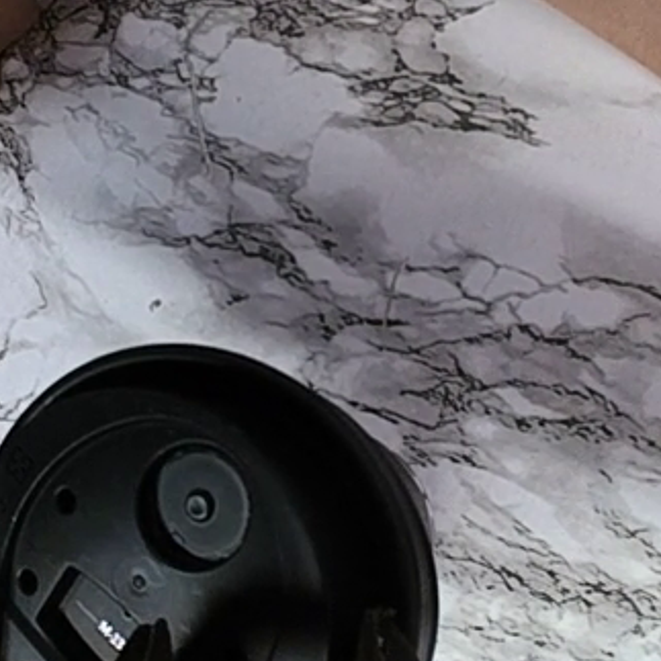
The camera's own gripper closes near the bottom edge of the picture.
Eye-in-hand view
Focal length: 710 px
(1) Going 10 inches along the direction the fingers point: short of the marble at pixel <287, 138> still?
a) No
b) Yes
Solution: a
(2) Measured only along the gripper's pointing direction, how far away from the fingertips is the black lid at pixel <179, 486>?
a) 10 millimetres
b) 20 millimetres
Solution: b
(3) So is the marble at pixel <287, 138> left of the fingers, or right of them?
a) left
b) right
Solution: b
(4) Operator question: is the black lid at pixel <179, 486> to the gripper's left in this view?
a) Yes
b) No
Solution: a
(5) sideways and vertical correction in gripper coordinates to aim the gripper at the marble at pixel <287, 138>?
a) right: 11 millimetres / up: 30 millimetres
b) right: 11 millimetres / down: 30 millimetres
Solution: a
